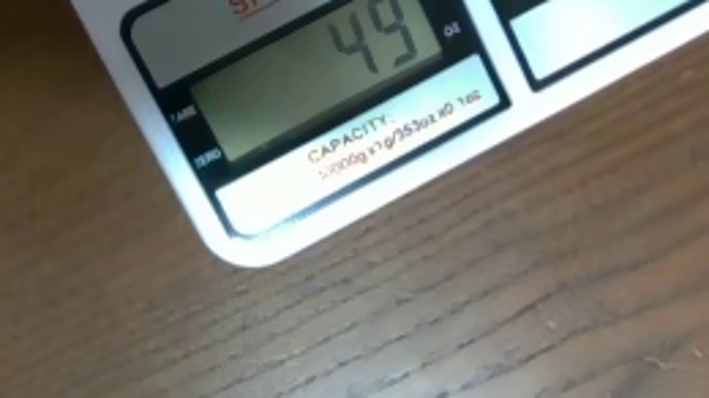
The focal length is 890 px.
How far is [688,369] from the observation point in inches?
8.92

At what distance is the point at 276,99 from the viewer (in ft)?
0.610

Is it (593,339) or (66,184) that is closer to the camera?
(66,184)

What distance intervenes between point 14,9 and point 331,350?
4.19 inches

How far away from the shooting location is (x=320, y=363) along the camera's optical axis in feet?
0.692

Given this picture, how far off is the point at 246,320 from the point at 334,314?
2.0 cm

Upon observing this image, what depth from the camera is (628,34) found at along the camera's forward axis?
0.195 meters

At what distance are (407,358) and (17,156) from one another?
0.333 feet

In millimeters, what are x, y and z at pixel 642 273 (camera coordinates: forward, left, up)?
(222, -70, -18)

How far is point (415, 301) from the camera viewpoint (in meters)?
0.214

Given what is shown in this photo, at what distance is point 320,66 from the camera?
0.186 meters

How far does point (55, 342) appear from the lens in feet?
0.657

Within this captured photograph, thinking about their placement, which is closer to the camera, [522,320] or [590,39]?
[590,39]

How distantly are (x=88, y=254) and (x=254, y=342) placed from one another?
43mm

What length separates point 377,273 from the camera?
8.33 inches

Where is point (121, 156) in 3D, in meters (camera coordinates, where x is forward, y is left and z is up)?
(0.199, 0.053, 0.010)

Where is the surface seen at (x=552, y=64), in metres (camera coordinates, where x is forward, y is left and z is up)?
(0.196, -0.043, 0.030)

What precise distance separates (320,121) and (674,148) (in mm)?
92

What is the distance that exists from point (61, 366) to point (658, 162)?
15.0 centimetres

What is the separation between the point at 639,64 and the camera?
0.651 feet
